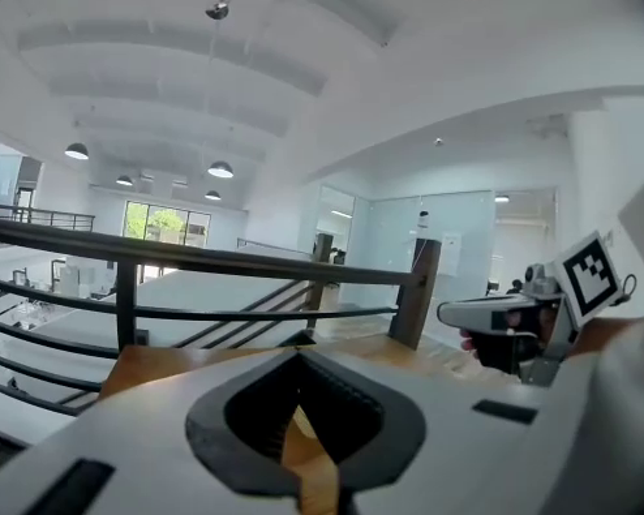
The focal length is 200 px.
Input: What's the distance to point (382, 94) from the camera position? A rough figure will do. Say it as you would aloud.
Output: one hundred seventy-three centimetres
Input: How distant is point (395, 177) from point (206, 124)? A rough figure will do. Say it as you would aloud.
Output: four hundred fifty-three centimetres
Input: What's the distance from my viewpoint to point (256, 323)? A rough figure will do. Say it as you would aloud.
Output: two hundred thirty-one centimetres
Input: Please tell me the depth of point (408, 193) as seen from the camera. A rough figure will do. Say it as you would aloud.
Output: three hundred seventy centimetres
